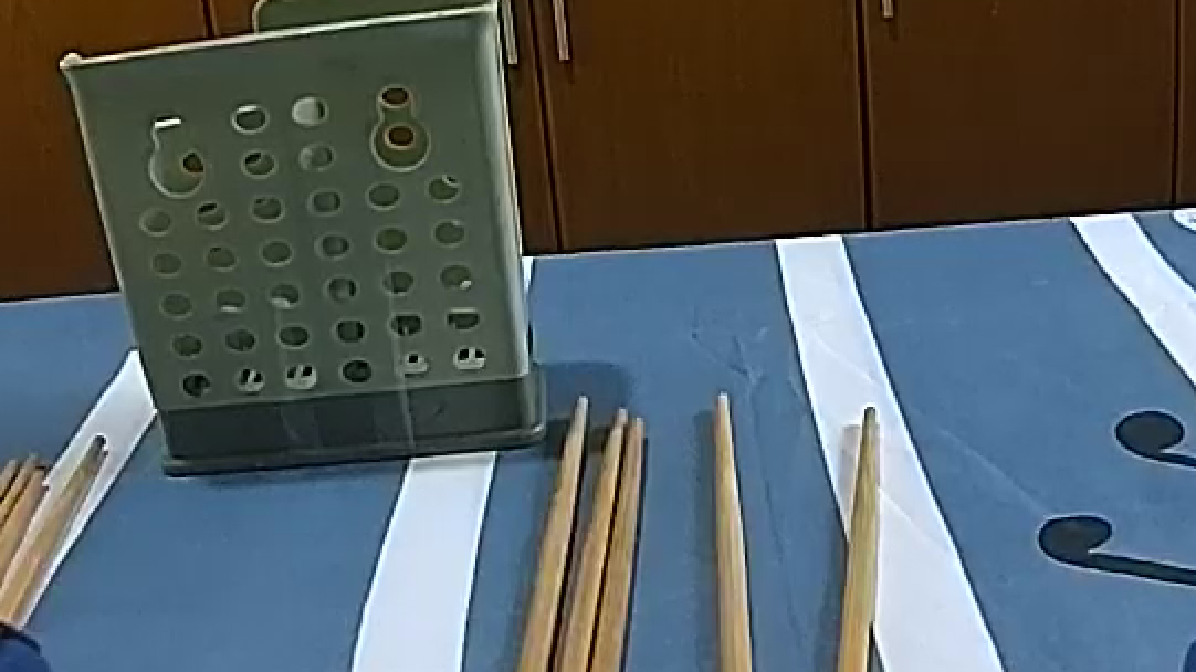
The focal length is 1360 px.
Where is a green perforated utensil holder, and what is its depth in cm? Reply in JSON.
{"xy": [315, 180], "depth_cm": 39.9}
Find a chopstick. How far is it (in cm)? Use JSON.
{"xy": [867, 458], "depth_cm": 40.0}
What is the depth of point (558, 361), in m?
0.492
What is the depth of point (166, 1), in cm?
150.2
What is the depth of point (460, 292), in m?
0.418
